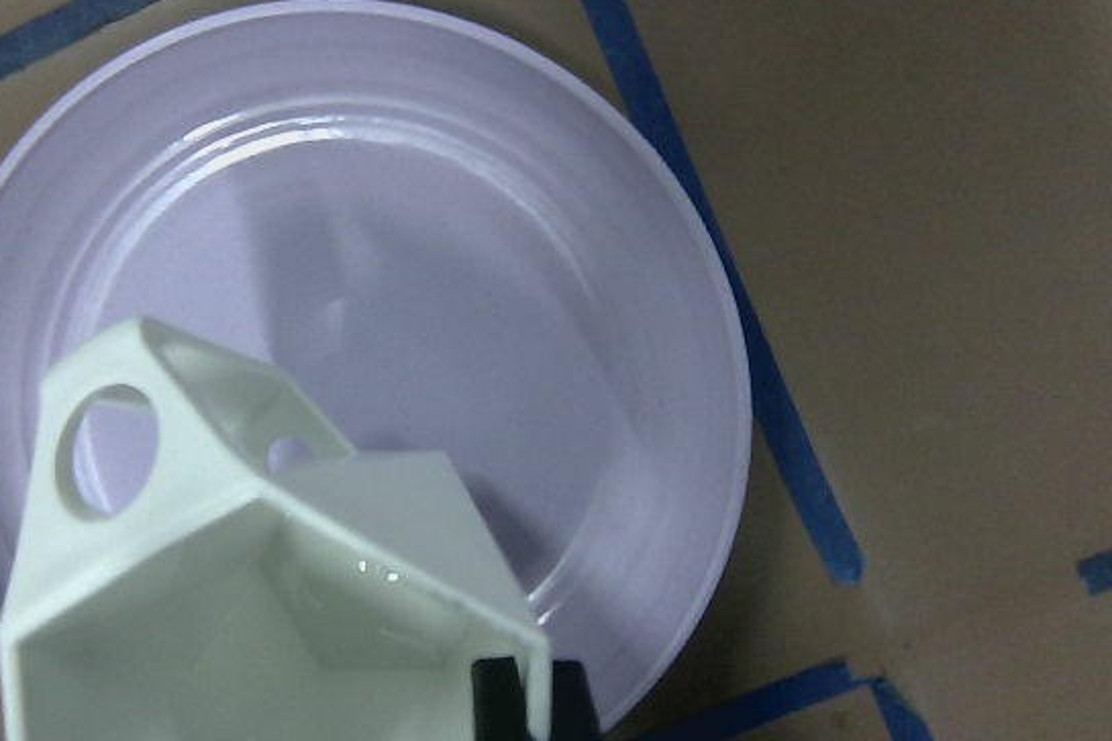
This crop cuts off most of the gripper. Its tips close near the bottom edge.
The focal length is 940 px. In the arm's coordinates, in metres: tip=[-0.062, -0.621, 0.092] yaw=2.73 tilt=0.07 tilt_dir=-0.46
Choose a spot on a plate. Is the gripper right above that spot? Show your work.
Plate: at (366, 192)
Going straight down, the gripper lands at: (534, 550)
Error right in the image ≈ -0.043 m
Error up in the image ≈ 0.095 m
Image right, in the arm's axes = (cos(yaw), sin(yaw)) = (cos(2.73), sin(2.73)) = (-0.916, 0.400)
Image up, in the arm's axes = (-sin(yaw), cos(yaw)) = (-0.400, -0.916)
Move = error right · image right + error up · image up = -0.043 · (-0.916, 0.400) + 0.095 · (-0.400, -0.916) = (0.001, -0.104) m
New position = tip + move = (-0.062, -0.621) + (0.001, -0.104) = (-0.061, -0.725) m
Length of the move = √(0.001² + (-0.104)²) = 0.104 m
Lined up (within 0.02 m)? 0.104 ≥ 0.02, so no
